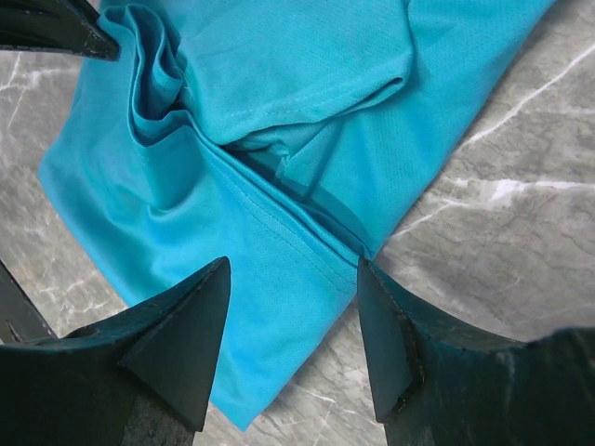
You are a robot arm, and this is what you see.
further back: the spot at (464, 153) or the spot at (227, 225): The spot at (227, 225).
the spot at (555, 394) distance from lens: 0.04 meters.
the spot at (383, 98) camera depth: 0.16 meters.
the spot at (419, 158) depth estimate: 0.17 meters.
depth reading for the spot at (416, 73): 0.16 meters.
